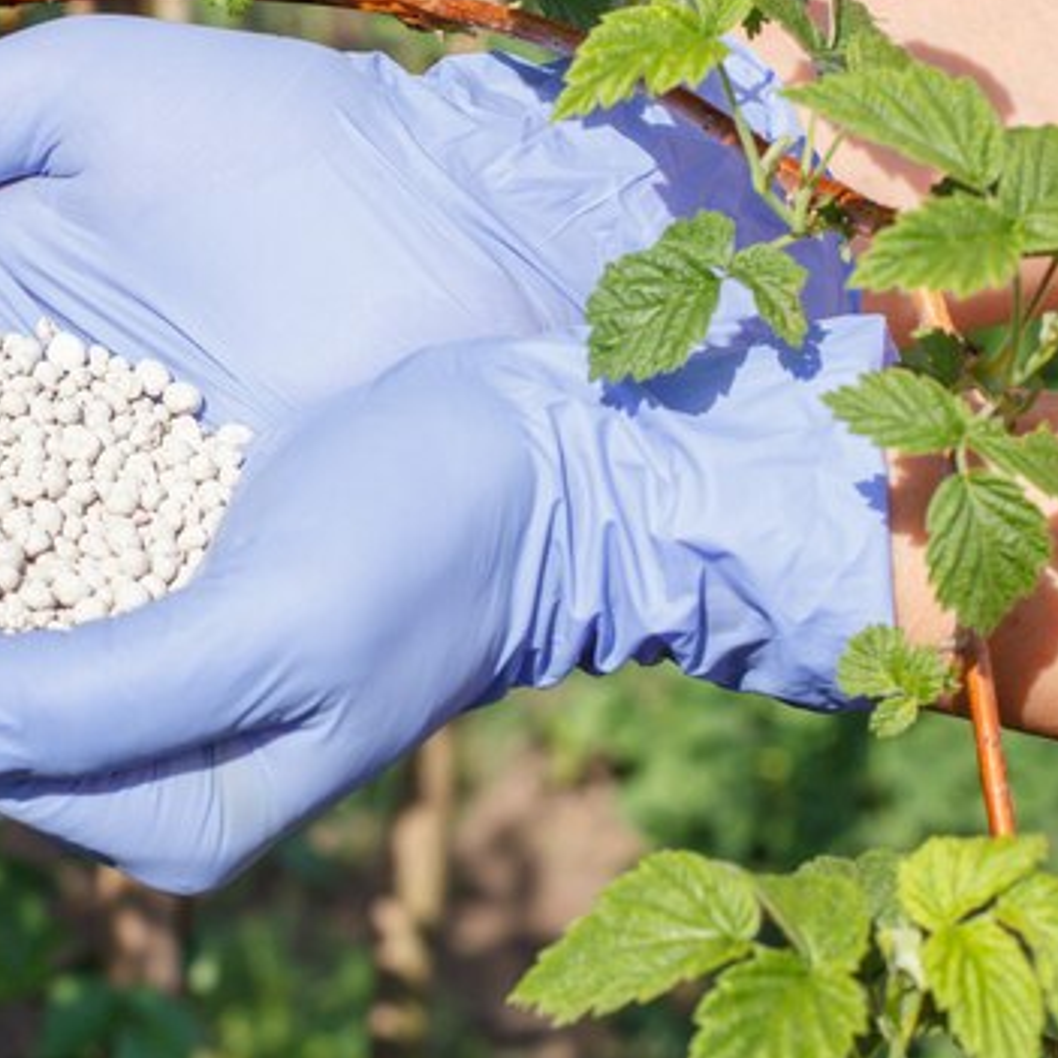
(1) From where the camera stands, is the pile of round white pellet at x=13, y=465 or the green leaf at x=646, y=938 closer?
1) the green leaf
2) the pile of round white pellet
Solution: 1
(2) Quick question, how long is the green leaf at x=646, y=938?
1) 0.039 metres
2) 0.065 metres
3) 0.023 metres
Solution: 1
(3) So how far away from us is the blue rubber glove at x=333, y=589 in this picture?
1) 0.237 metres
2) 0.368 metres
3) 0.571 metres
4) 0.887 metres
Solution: 3
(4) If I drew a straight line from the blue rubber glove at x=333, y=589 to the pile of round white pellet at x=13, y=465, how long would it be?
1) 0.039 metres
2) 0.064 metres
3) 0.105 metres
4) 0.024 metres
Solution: 3
